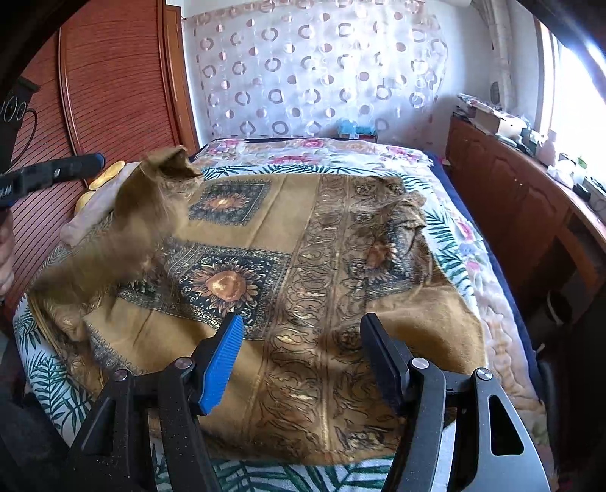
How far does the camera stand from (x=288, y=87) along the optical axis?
1.632 metres

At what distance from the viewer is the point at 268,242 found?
24.5cm

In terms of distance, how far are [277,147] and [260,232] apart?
1.250 m

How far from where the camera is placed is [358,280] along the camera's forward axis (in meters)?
0.200

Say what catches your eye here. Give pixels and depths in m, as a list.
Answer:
- bed (466, 242): 0.651 m

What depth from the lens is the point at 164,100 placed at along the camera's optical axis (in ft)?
3.141

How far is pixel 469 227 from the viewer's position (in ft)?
2.372

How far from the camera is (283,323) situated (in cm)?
17.5

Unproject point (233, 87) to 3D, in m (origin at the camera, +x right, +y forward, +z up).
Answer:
(-0.627, 1.656, 1.575)

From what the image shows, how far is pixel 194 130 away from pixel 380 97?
1744 millimetres

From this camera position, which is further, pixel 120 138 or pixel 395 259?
pixel 120 138

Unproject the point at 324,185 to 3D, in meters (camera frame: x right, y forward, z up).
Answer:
(0.031, 0.317, 0.105)

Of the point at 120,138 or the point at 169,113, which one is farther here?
the point at 169,113

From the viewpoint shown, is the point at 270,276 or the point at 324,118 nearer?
the point at 270,276

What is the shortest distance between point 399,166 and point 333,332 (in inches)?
47.15

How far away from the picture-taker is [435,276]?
187mm

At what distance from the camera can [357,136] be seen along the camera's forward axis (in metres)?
1.671

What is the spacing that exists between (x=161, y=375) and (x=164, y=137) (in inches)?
57.20
